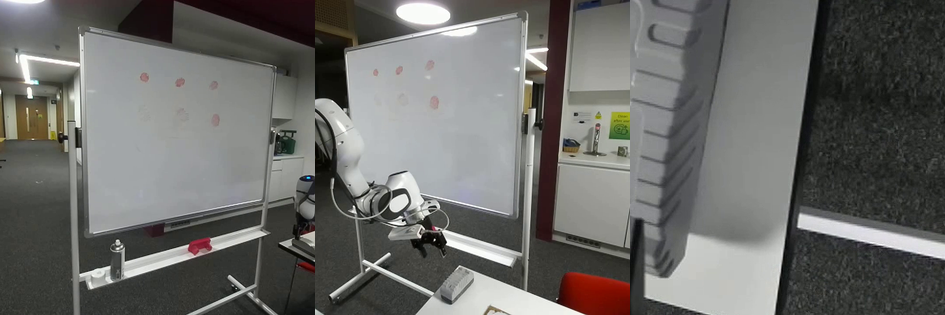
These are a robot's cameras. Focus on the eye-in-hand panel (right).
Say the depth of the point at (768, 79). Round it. 11 inches.
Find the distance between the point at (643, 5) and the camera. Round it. 8 inches.
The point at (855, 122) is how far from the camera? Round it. 42 inches.
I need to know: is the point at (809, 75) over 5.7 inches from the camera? Yes.
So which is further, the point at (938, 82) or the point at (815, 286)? The point at (815, 286).
